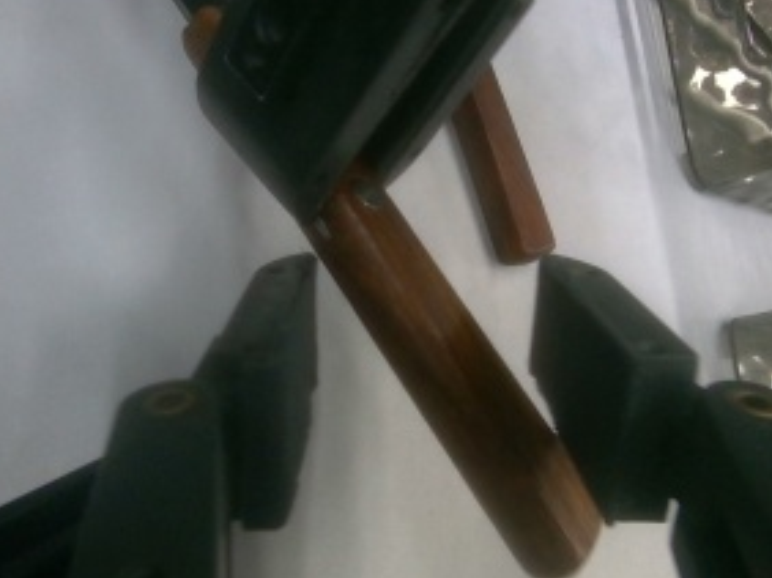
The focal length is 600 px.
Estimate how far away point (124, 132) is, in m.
0.114
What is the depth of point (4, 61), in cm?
10.5
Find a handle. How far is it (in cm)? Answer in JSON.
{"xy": [507, 195], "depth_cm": 15.5}
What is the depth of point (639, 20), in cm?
23.5
